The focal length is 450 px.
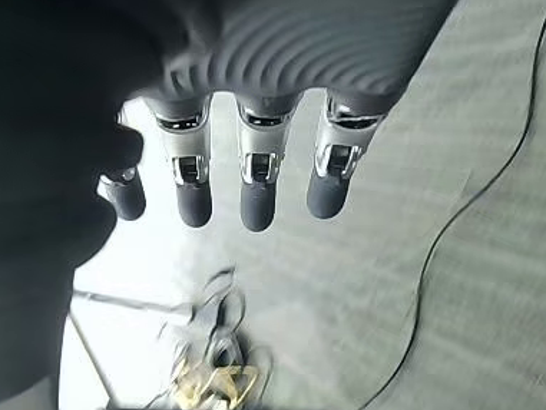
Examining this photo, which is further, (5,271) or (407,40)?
(407,40)

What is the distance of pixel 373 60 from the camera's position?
0.302 feet

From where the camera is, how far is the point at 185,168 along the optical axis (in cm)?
15.0

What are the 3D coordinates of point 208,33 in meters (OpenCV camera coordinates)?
(-0.010, -0.026, 0.075)

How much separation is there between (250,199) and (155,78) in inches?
3.98

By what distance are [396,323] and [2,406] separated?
771 millimetres

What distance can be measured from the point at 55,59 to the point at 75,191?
0.051 ft

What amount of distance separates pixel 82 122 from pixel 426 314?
29.54 inches

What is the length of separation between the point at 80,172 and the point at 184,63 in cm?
3.2

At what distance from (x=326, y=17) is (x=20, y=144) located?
0.175ft

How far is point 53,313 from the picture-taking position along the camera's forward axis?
61 millimetres

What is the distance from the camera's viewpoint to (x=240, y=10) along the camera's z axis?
0.236 feet

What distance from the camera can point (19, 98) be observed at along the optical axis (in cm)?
4.7

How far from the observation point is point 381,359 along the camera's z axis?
771 mm

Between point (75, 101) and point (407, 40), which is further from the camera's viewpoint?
point (407, 40)

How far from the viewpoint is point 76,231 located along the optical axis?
0.193 ft

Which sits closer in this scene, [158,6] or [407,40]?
[158,6]

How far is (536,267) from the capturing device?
63.9 cm

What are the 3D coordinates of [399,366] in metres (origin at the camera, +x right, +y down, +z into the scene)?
(0.208, 0.267, 0.742)

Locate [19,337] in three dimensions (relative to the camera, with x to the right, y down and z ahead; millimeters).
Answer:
(-34, 18, 55)

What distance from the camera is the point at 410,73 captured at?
0.10m
